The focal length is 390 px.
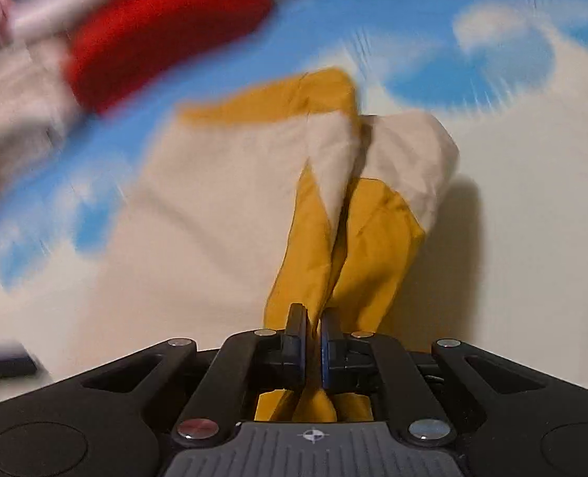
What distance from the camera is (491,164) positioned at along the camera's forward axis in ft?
1.06

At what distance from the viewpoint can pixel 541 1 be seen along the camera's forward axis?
47.5cm

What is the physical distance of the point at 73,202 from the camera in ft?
2.36

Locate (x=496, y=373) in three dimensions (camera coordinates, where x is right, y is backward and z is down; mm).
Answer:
(44, -75, 30)

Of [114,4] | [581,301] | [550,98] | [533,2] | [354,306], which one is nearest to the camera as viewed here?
[354,306]

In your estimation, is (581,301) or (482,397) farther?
(581,301)

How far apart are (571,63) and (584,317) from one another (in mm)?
339

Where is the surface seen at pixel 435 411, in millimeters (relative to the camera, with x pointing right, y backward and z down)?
(24, -61, 31)

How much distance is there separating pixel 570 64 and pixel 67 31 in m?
1.21

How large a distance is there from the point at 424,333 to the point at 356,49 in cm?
51.0

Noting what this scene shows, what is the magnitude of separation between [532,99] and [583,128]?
0.240ft

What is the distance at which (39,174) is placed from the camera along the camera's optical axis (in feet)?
3.34

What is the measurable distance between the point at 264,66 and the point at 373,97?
0.32m

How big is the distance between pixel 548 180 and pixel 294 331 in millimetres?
289

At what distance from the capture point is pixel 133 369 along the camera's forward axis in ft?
0.26

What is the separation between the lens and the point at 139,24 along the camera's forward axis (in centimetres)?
81.1

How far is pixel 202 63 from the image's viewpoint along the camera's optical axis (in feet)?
3.03

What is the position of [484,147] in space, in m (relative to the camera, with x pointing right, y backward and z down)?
(0.183, -0.340, -0.087)

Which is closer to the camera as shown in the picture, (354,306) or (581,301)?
(354,306)

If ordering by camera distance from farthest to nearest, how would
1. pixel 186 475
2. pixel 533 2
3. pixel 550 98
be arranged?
pixel 533 2 → pixel 550 98 → pixel 186 475

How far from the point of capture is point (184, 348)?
89 millimetres

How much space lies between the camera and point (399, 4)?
0.66m

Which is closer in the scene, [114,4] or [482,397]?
[482,397]
